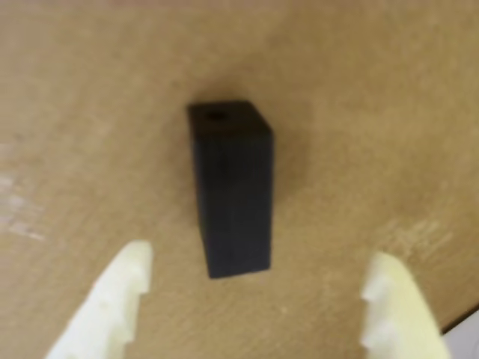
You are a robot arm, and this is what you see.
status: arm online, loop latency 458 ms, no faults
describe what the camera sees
A black rectangular block with a small hole in its end sits on a tan surface, with two pale, blurry gripper fingertips at the bottom of the view.

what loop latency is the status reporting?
458 ms

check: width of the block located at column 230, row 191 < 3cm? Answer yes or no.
Yes.

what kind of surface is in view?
It's a tan or brown surface with some lighter scuffed patches.

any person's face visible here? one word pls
No

